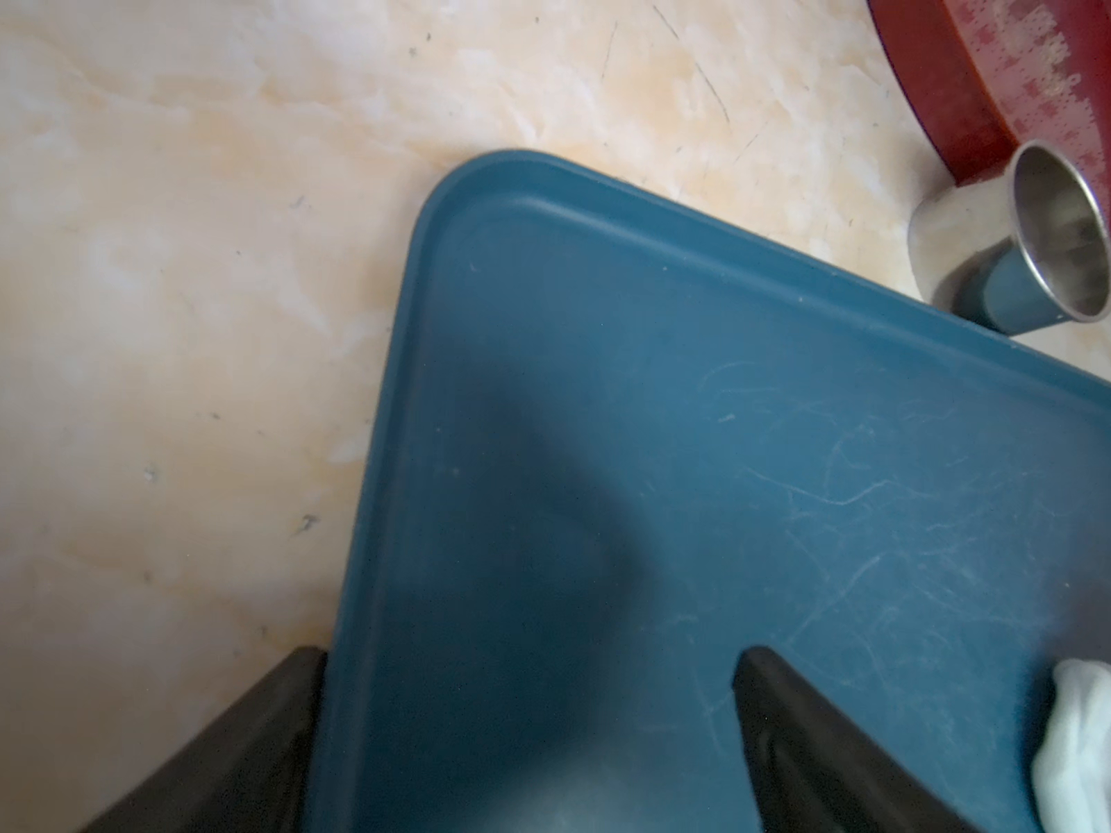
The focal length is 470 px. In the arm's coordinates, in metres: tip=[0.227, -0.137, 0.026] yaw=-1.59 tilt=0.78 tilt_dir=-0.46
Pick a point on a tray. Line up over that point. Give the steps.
Tray: pixel (699, 452)
Spot straight below the gripper: (509, 660)
Offset right in the picture ≈ 0.057 m
Offset up in the picture ≈ 0.046 m
Picture right, in the arm's axes = (cos(yaw), sin(yaw)) = (cos(-1.59), sin(-1.59)) = (-0.019, -1.000)
Picture up, in the arm's axes = (-sin(yaw), cos(yaw)) = (1.000, -0.019)
Move = offset right * picture right + offset up * picture up = 0.057 * (-0.019, -1.000) + 0.046 * (1.000, -0.019) = (0.045, -0.058) m
Target = tip + move = (0.227, -0.137) + (0.045, -0.058) = (0.272, -0.195) m
Distance to move = sqrt(0.045^2 + (-0.058)^2) = 0.073 m
Already lined up (within 0.02 m)? 0.073 >= 0.02, so no
